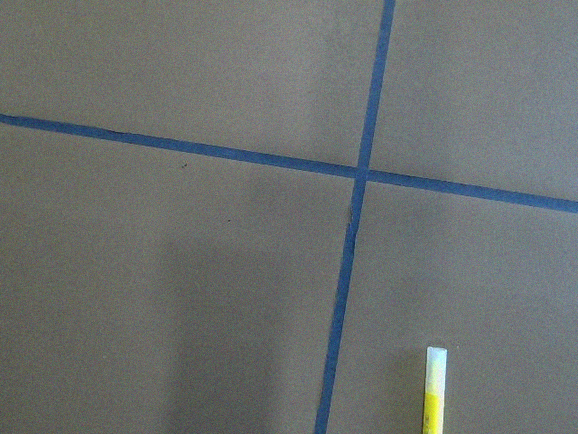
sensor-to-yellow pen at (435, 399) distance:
34 cm
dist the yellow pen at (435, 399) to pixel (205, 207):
25 cm
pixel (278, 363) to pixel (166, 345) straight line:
10 cm
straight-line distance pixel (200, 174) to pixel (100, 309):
15 cm
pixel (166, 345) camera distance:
37 cm
